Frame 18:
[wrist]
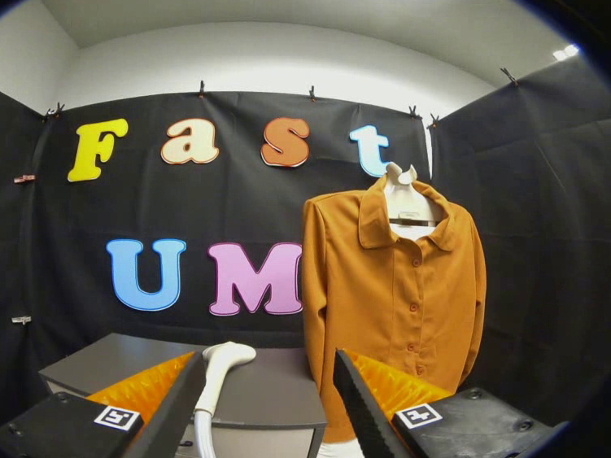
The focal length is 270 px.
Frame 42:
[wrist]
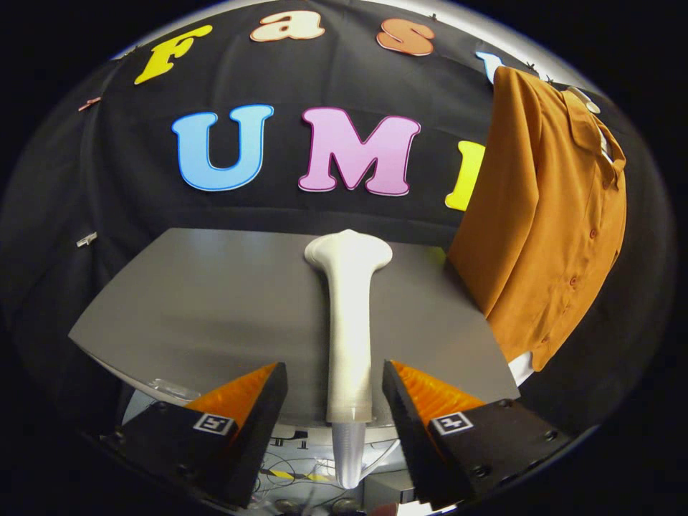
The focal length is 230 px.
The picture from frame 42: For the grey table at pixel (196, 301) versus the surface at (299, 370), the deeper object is the grey table at pixel (196, 301).
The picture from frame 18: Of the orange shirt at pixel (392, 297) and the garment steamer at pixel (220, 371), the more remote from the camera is the orange shirt.
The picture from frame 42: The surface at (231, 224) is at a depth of 72.2 centimetres.
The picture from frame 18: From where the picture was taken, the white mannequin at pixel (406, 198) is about 55.7 centimetres away.
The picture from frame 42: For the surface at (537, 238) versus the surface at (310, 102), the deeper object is the surface at (310, 102).
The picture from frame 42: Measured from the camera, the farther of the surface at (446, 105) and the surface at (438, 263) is the surface at (446, 105).
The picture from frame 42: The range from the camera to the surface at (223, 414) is 6.8 centimetres.
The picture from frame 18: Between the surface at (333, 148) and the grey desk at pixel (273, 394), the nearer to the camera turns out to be the grey desk at pixel (273, 394).
